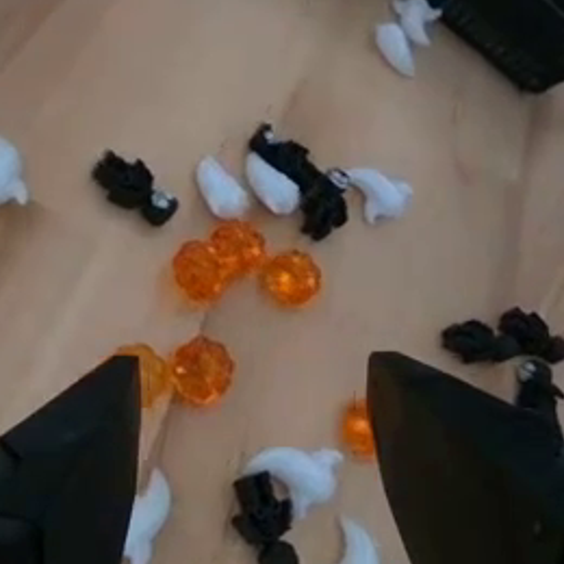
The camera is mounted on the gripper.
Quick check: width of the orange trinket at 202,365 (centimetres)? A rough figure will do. 2
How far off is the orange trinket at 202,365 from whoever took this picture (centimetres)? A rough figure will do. 25
